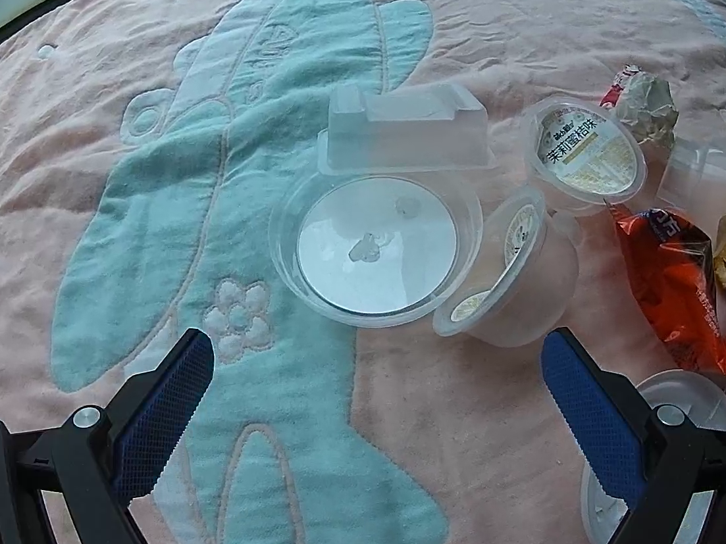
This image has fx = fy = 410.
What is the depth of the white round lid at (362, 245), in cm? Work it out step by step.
Real size ≈ 7.7 cm
Opposite edges: (297, 245), (457, 245)
Size in pixels = 457 - 297 = 160 px
Depth = focal length * real size / size in pixels = 410 * 7.7 / 160 = 19.7 cm
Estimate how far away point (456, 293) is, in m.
0.178
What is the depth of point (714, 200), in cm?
16.1
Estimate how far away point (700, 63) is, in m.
0.278
